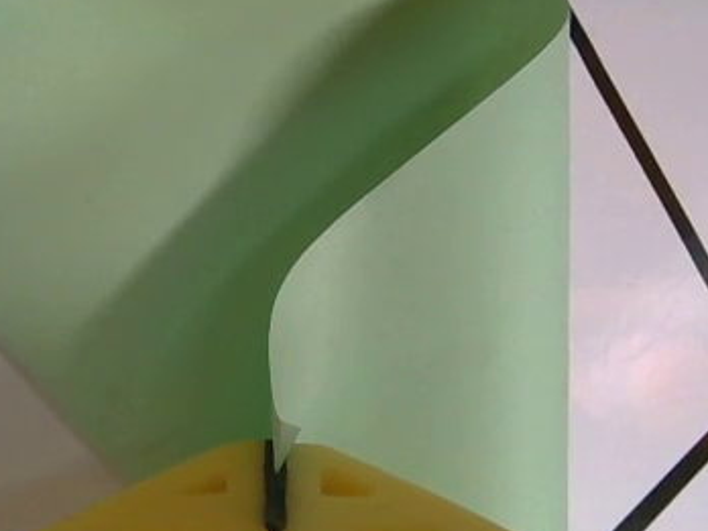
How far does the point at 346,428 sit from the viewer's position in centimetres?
10.8

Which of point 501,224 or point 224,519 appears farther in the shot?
point 501,224

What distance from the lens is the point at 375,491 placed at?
0.081m

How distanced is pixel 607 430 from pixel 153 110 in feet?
0.291

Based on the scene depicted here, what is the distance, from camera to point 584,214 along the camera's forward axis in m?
0.141

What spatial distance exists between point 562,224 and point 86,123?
76mm

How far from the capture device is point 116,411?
0.102 m

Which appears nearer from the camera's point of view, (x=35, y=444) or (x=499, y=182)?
(x=35, y=444)

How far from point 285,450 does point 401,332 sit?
0.029 meters

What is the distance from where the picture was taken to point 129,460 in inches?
4.05

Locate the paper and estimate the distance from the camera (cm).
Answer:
[127,149], 10.5 cm

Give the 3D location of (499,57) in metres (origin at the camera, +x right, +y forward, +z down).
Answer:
(0.023, 0.131, -0.034)

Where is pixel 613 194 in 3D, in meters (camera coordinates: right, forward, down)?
(0.045, 0.144, -0.013)

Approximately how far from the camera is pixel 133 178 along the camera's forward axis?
0.105 meters

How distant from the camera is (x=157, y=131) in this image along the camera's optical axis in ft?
0.352

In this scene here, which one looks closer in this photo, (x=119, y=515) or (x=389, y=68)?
(x=119, y=515)

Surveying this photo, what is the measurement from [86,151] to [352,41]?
45 mm

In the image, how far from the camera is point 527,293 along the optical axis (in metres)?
0.124
